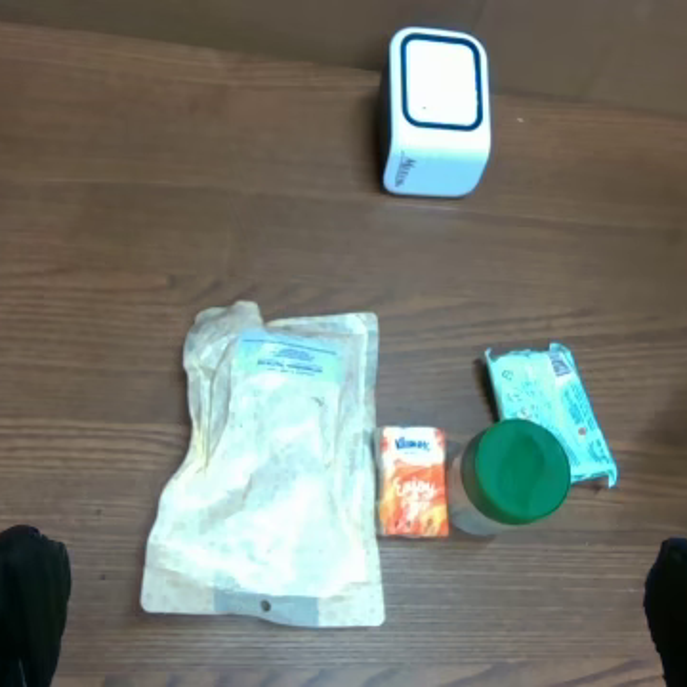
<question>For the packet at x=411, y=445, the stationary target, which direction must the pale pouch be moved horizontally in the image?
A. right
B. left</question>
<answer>A</answer>
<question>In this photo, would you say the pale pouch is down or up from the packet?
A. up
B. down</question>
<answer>B</answer>
